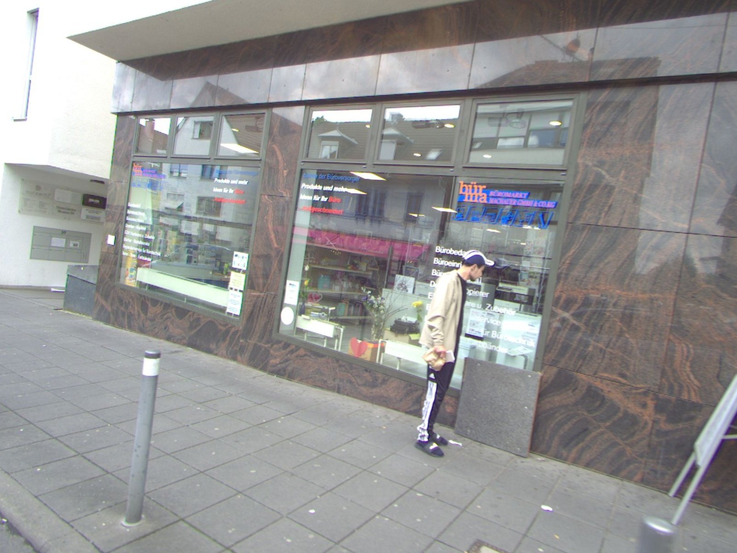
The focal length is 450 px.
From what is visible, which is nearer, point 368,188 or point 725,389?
point 725,389

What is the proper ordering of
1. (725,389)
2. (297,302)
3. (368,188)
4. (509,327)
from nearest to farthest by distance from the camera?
(725,389) < (509,327) < (297,302) < (368,188)

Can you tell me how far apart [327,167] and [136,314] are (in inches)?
172

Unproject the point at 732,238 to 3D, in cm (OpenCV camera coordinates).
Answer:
(270, -27, 321)

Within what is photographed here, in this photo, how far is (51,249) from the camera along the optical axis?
1242 cm

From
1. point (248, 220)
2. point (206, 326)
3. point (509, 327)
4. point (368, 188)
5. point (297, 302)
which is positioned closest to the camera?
point (509, 327)

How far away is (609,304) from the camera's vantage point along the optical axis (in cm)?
357

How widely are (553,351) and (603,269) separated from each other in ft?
2.58

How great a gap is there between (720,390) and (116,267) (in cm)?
849

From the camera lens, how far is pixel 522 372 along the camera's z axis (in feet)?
12.8

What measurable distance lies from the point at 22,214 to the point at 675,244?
546 inches

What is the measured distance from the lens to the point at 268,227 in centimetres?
594

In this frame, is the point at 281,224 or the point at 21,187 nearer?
the point at 281,224

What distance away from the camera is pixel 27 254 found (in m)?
12.0

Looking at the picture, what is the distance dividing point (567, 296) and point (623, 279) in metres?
0.46

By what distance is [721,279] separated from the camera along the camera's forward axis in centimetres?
317

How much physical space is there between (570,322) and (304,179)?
3.62 metres

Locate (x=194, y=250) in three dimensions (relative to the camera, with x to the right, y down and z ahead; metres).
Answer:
(-3.28, -0.48, 8.88)

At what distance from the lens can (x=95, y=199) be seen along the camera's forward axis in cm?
1306

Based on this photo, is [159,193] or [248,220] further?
[248,220]

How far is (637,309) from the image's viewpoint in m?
3.50

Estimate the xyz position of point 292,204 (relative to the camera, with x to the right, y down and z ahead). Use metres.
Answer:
(-0.93, -0.85, 5.71)

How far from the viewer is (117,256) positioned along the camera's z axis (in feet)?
26.6
